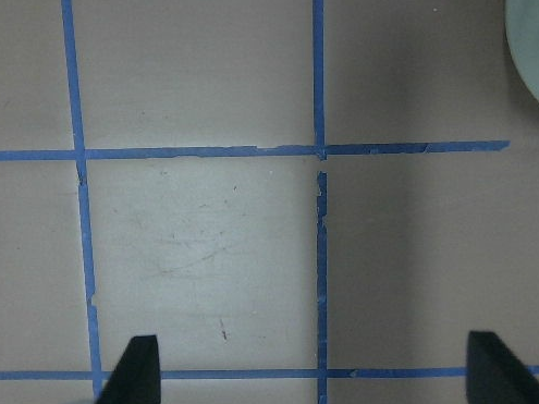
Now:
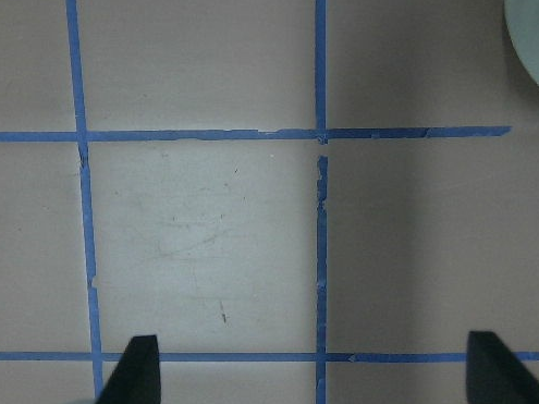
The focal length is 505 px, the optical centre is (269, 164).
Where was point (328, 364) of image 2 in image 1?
[329, 380]
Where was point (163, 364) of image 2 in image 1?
[164, 379]
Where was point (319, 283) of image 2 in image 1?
[319, 299]
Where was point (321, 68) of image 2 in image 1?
[320, 84]
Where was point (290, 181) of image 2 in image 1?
[289, 197]
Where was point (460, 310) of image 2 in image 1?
[460, 325]
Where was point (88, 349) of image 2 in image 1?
[88, 367]
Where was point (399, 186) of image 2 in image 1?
[398, 202]
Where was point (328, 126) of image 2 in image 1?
[326, 143]
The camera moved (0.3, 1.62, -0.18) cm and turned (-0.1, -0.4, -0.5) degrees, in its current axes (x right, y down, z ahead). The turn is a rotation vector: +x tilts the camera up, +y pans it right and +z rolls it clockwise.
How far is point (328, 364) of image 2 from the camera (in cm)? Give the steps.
Match in image 1: (329, 380)
Lens distortion: small
Corrected for the turn = (329, 380) rotated by (0.1, 0.4, 0.5) degrees = (331, 380)
Shift in y = 380 − 364 = 16 px
Pixels from centre = 380 − 164 = 216 px
Depth = (focal length × move down − pixels from centre × move ahead) ÷ shift = (505 × 1.62 − 216 × (-0.18)) ÷ 16 = (818.1 − (-38.88)) ÷ 16 = 856.98 ÷ 16 = 53.6 cm
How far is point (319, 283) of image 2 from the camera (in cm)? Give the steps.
Match in image 1: (319, 299)
Lens distortion: small
Corrected for the turn = (319, 299) rotated by (0.1, 0.4, 0.5) degrees = (321, 299)
Shift in y = 299 − 283 = 16 px
Pixels from centre = 299 − 164 = 135 px
Depth = (focal length × move down − pixels from centre × move ahead) ÷ shift = (505 × 1.62 − 135 × (-0.18)) ÷ 16 = (818.1 − (-24.3)) ÷ 16 = 842.4 ÷ 16 = 52.6 cm
